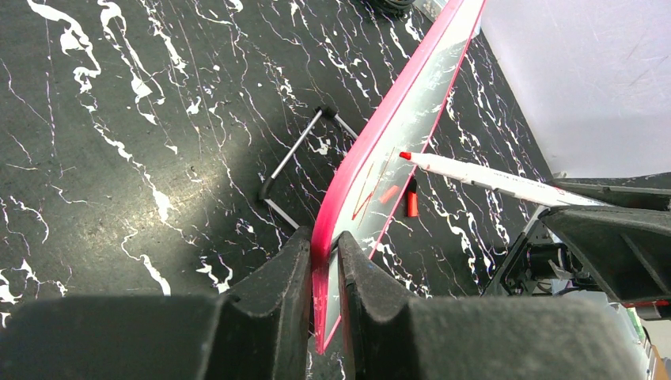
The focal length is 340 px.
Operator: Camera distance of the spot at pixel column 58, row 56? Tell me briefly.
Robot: I'd estimate 279 mm.
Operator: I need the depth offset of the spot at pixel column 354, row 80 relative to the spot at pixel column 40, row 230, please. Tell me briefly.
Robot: By about 215 mm.
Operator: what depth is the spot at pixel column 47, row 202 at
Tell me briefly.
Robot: 256 mm.
